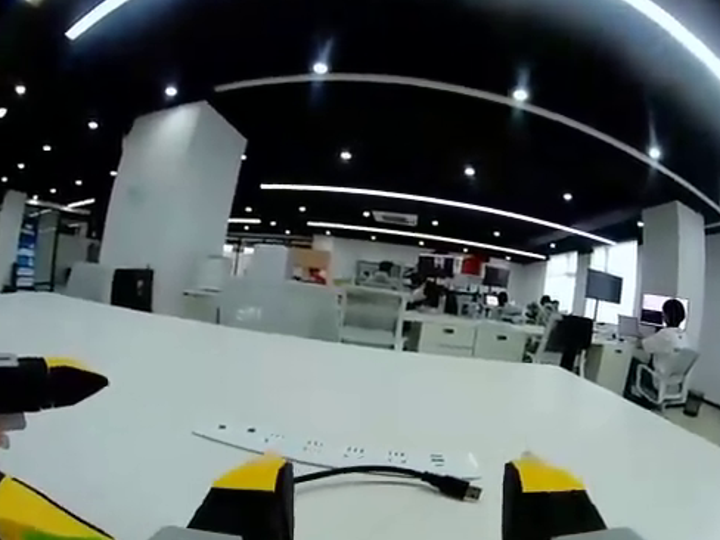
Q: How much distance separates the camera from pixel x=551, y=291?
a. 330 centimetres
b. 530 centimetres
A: b. 530 centimetres
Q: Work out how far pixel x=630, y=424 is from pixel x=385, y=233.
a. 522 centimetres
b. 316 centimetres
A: a. 522 centimetres
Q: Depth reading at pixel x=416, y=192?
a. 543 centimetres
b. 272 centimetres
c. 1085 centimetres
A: a. 543 centimetres
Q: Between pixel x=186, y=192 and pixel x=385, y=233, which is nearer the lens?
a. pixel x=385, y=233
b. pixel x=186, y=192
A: b. pixel x=186, y=192
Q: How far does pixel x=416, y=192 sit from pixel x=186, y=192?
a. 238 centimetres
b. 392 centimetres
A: b. 392 centimetres
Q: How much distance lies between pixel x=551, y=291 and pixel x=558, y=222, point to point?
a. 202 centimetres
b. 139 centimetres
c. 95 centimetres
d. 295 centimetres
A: b. 139 centimetres
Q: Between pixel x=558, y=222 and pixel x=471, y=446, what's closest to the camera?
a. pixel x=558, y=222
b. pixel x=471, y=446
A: b. pixel x=471, y=446
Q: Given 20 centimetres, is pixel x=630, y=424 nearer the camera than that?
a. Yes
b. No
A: b. No
